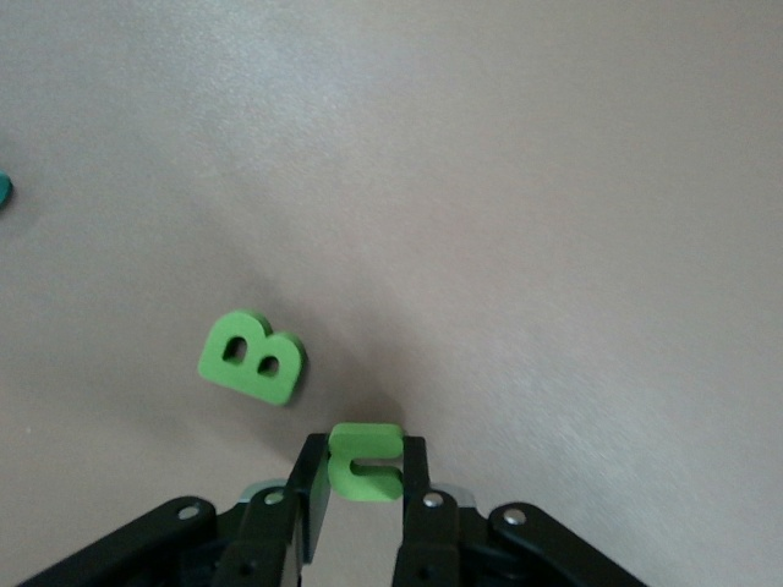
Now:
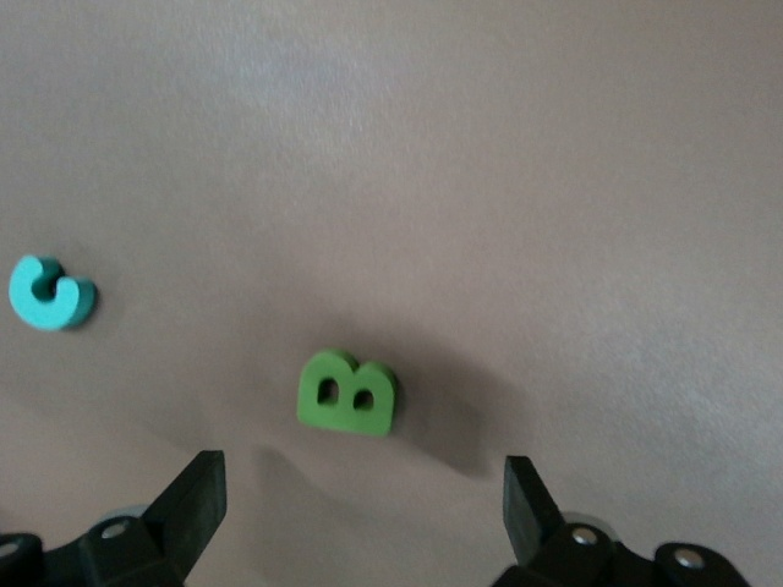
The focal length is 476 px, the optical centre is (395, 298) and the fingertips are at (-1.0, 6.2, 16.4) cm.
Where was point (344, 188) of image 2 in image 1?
[303, 160]
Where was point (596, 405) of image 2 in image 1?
[483, 420]
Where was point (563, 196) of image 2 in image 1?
[501, 223]
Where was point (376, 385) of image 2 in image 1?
[284, 354]
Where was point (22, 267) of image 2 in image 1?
out of view
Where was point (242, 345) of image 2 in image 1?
[159, 284]
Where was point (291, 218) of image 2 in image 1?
[244, 173]
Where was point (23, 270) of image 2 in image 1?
out of view
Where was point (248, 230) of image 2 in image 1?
[196, 174]
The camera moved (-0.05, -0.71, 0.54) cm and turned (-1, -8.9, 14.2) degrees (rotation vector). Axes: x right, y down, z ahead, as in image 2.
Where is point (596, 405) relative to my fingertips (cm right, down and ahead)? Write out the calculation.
In image 1: (483, 420)
Lens distortion: small
Without the rotation = (483, 420) rotated by (1, 8.9, -14.2) degrees = (589, 381)
Shift in y = 381 - 405 = -24 px
Pixels from centre = 381 - 298 = 83 px
Depth = (focal length × move down - pixels from centre × move ahead) / shift = (476 × (-0.71) - 83 × 0.54) / (-24) = (-337.96 - 44.82) / (-24) = -382.78 / (-24) = 15.9 cm
Right of the camera = (x - centre x) × depth / focal length = (596 - 395) × 15.9 / 476 = 6.7 cm
Down from the camera = (y - centre y) × depth / focal length = (405 - 298) × 15.9 / 476 = 3.6 cm
From the fingertips = (right, down, depth) - fingertips = (6.7, 3.6, 15.9) - (-1.0, 6.2, 16.4) = (7.7, -2.6, -0.5) cm
Between the fingers? no
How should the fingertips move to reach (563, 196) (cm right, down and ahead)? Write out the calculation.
In image 1: (501, 223)
Lens distortion: small
Without the rotation = (501, 223) rotated by (1, 8.9, -14.2) degrees = (557, 177)
Shift in y = 177 - 196 = -19 px
Pixels from centre = 177 - 298 = -121 px
Depth = (focal length × move down - pixels from centre × move ahead) / shift = (476 × (-0.71) - (-121) × 0.54) / (-19) = (-337.96 - (-65.34)) / (-19) = -272.62 / (-19) = 14.3 cm
Right of the camera = (x - centre x) × depth / focal length = (563 - 395) × 14.3 / 476 = 5.0 cm
Down from the camera = (y - centre y) × depth / focal length = (196 - 298) × 14.3 / 476 = -3.1 cm
From the fingertips = (right, down, depth) - fingertips = (5.0, -3.1, 14.3) - (-1.0, 6.2, 16.4) = (6.0, -9.3, -2.1) cm
Between the fingers? no
